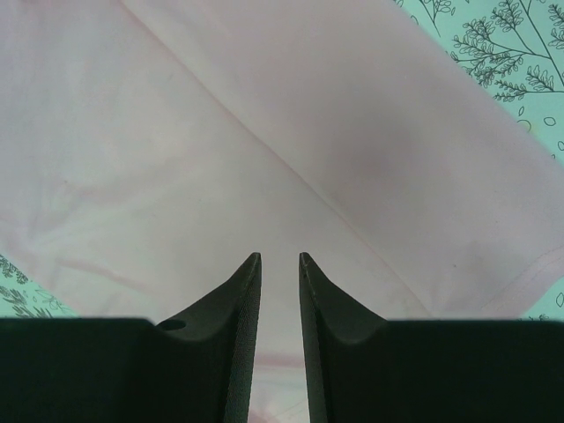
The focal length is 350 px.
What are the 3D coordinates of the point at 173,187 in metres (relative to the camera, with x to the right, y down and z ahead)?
(-0.080, -0.021, 0.255)

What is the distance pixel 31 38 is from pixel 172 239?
0.572ft

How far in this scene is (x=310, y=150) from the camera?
0.23 metres

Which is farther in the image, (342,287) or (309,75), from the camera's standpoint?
(342,287)

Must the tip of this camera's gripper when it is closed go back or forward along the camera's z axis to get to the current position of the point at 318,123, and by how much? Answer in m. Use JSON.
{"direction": "forward", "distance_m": 0.070}

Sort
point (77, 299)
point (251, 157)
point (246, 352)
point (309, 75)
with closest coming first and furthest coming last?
point (246, 352), point (309, 75), point (251, 157), point (77, 299)

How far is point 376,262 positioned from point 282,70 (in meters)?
0.14

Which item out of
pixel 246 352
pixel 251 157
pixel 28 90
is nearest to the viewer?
pixel 246 352

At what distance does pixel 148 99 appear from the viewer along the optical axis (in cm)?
23.9

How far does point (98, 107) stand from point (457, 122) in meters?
0.24

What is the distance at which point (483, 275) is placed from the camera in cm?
22.5

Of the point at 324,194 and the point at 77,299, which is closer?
the point at 324,194

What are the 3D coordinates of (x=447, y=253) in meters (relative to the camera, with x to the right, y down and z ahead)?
(0.108, 0.025, 0.226)

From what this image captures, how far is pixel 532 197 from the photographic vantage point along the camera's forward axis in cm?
20.5

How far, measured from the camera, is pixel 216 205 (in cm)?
25.2

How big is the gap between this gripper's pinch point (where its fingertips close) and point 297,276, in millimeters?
109

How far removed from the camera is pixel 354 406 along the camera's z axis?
54 mm

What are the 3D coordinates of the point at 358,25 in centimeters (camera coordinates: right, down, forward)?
(4.4, -11.0, 19.8)

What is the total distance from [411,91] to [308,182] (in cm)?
8.3

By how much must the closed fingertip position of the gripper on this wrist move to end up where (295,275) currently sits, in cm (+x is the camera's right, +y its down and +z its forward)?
(1.1, 2.5, 10.5)

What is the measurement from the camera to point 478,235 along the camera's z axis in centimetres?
21.8

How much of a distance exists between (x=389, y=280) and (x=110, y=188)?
0.22 meters

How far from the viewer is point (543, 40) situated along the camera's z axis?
0.598ft

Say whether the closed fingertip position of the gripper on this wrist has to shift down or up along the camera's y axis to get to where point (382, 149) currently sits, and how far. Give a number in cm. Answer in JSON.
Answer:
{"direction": "up", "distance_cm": 6.0}

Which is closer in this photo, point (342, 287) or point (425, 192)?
point (425, 192)

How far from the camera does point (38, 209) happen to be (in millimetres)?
288

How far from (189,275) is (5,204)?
175 millimetres
